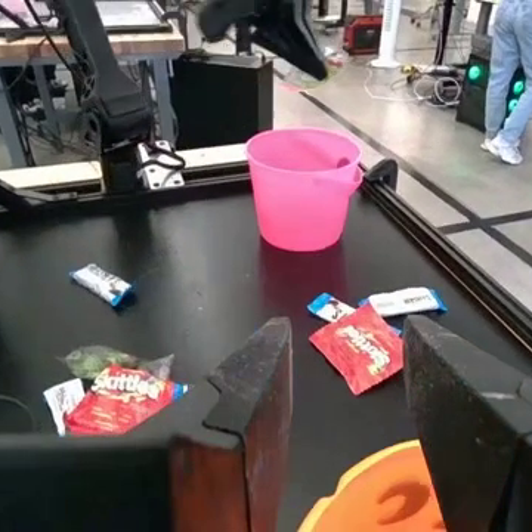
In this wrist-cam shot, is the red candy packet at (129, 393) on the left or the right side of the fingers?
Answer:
Left.
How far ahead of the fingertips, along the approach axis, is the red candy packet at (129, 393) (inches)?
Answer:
9.0 in.
